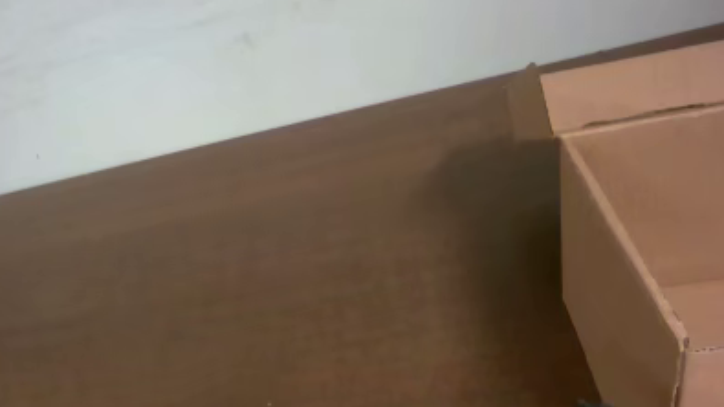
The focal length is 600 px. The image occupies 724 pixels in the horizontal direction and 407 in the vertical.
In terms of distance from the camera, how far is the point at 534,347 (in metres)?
0.32

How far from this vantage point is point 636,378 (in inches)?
9.02

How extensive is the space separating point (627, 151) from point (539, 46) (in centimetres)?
34.3

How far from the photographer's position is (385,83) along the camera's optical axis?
61.3cm

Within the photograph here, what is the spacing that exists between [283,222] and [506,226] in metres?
0.17

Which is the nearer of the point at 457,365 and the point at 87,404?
the point at 457,365

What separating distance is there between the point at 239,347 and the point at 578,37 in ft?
1.48

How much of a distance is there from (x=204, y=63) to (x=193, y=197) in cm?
14.4

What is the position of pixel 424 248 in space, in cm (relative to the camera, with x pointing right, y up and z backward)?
(4.0, -3.0, -40.6)

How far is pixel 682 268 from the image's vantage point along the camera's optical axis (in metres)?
0.33

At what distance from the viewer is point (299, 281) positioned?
1.314 feet

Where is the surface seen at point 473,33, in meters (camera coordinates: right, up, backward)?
(0.105, 0.164, -0.594)

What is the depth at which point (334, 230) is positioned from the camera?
0.44 m

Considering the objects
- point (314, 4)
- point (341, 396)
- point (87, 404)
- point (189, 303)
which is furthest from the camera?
point (314, 4)

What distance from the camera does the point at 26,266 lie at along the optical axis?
49.0cm

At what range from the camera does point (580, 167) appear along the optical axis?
10.70 inches

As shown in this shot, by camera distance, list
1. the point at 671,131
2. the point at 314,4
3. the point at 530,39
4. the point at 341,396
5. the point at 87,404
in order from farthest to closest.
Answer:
the point at 530,39, the point at 314,4, the point at 87,404, the point at 341,396, the point at 671,131

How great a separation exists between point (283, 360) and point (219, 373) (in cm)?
3.9

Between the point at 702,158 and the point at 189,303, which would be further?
the point at 189,303

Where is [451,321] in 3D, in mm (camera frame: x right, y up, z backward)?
(49, -67, -345)

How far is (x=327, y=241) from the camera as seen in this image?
17.06 inches

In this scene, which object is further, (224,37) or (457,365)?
(224,37)

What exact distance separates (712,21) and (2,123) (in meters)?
0.72
